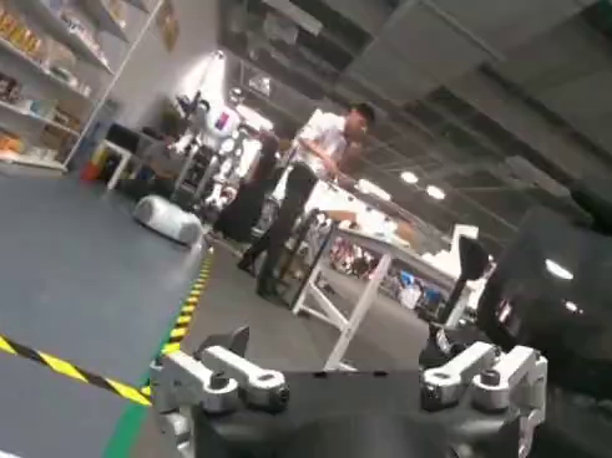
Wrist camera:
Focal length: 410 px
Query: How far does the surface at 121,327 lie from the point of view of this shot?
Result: 153.2 centimeters
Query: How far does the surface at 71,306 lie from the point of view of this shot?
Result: 149.5 centimeters
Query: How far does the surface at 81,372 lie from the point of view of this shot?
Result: 111.7 centimeters
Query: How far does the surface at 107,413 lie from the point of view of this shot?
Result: 100.1 centimeters
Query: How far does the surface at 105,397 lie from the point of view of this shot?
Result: 106.1 centimeters
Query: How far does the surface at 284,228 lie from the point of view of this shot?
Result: 346.8 centimeters
